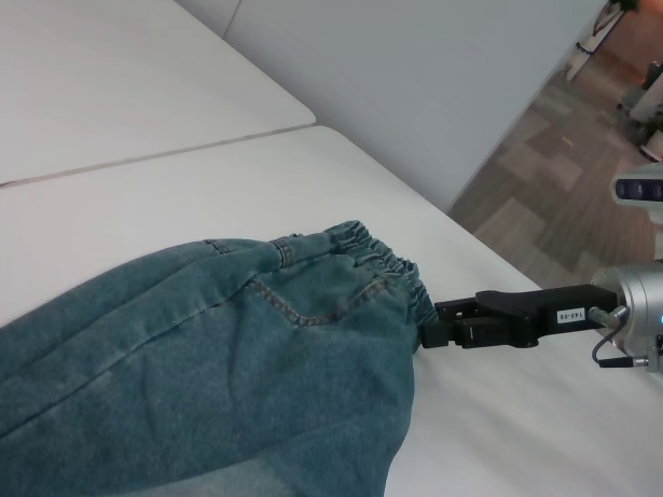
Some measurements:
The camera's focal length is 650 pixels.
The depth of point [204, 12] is 89.4cm.
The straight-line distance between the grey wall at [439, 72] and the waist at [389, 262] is 31.2cm.
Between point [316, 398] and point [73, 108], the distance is 32.8cm.
